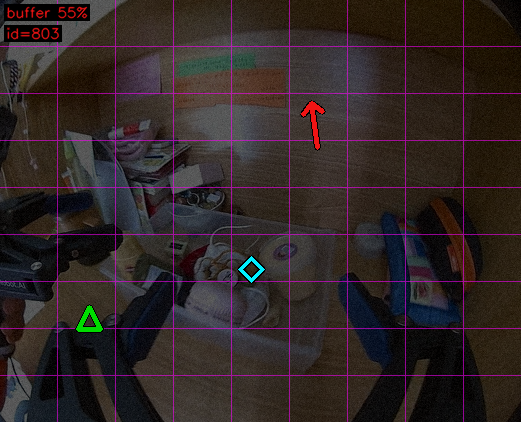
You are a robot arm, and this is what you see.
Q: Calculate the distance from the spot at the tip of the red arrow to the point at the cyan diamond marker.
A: The distance is about 24.9 cm.
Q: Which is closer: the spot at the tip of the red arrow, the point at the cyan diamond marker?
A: Closer: the point at the cyan diamond marker
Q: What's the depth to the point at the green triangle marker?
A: Its depth is about 20.4 cm.
